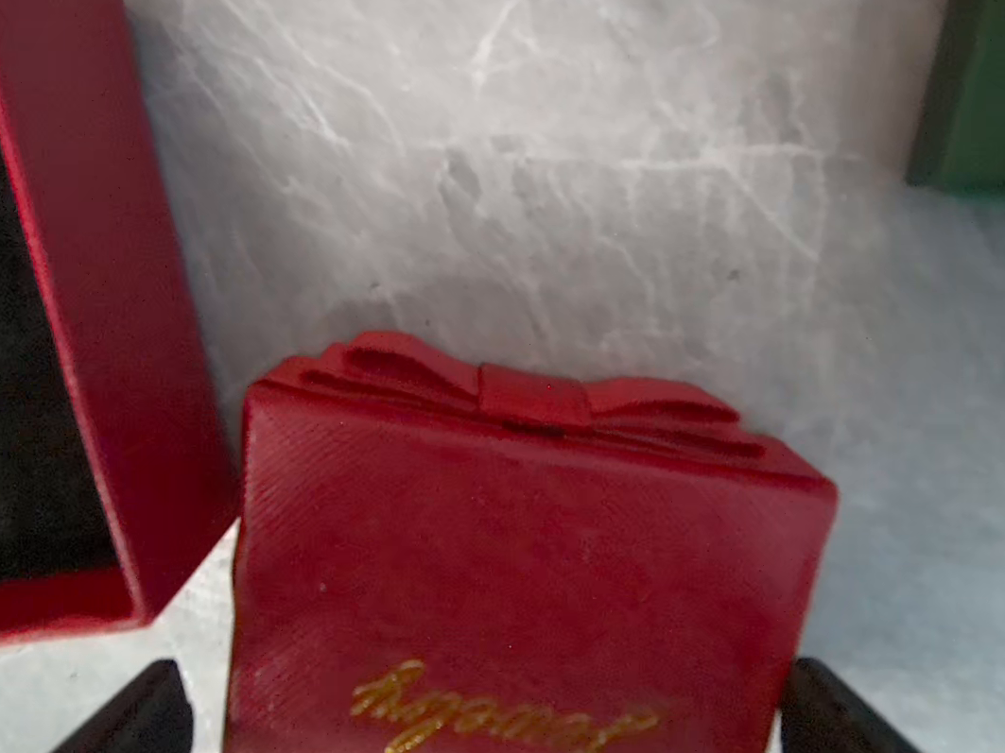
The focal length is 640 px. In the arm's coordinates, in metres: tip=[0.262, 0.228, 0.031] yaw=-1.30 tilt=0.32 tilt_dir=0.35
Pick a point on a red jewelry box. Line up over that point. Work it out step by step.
Red jewelry box: at (530, 556)
Spot straight below the gripper: (486, 694)
Offset right in the image ≈ 0.006 m
Offset up in the image ≈ 0.023 m
Image right, in the arm's axes = (cos(yaw), sin(yaw)) = (cos(-1.30), sin(-1.30)) = (0.267, -0.964)
Image up, in the arm's axes = (-sin(yaw), cos(yaw)) = (0.964, 0.267)
Move = offset right × image right + offset up × image up = 0.006 × (0.267, -0.964) + 0.023 × (0.964, 0.267) = (0.024, 0.000) m
Target = tip + move = (0.262, 0.228) + (0.024, 0.000) = (0.286, 0.228) m
Length of the move = √(0.024² + 0.000²) = 0.024 m
Lined up before the move (within 0.02 m)? 0.024 ≥ 0.02, so no
